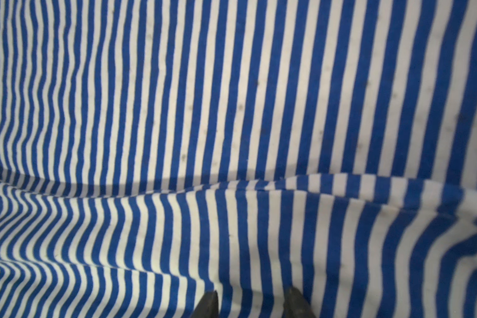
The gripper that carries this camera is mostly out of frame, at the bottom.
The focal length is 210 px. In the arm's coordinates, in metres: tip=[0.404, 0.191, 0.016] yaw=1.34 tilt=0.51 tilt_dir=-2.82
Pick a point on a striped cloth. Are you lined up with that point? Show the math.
Striped cloth: at (242, 148)
Spot straight below the gripper: (249, 298)
Offset right in the image ~ -0.004 m
Offset up in the image ~ 0.065 m
Image right, in the arm's axes = (cos(yaw), sin(yaw)) = (cos(1.34), sin(1.34)) = (0.229, 0.973)
Image up, in the arm's axes = (-sin(yaw), cos(yaw)) = (-0.973, 0.229)
Move = offset right * image right + offset up * image up = -0.004 * (0.229, 0.973) + 0.065 * (-0.973, 0.229) = (-0.064, 0.011) m
Goal = tip + move = (0.404, 0.191) + (-0.064, 0.011) = (0.340, 0.202) m
Length of the move = sqrt((-0.064)**2 + 0.011**2) = 0.065 m
Lined up (within 0.02 m)? 0.065 >= 0.02, so no
